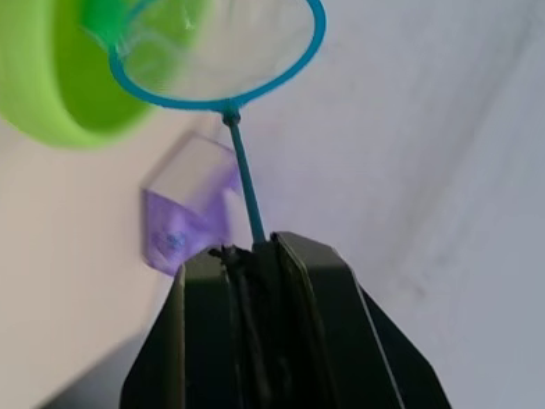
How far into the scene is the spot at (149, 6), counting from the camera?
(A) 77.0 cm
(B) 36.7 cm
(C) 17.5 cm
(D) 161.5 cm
C
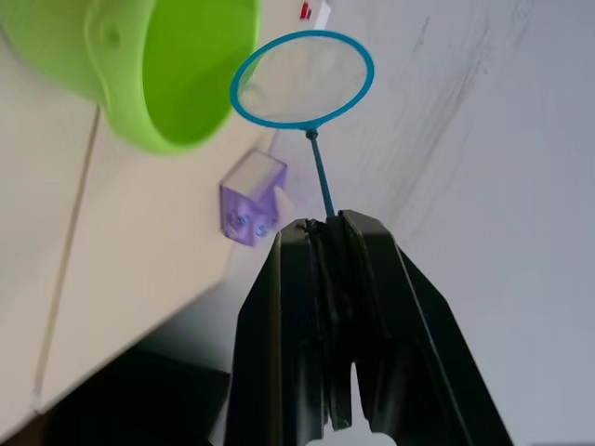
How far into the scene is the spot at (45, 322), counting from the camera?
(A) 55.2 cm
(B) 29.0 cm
B
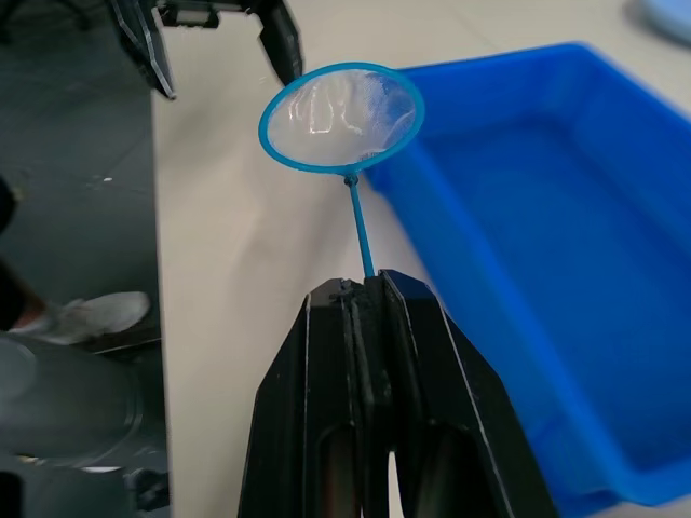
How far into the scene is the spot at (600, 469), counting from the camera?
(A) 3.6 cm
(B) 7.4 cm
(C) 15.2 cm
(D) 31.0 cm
C
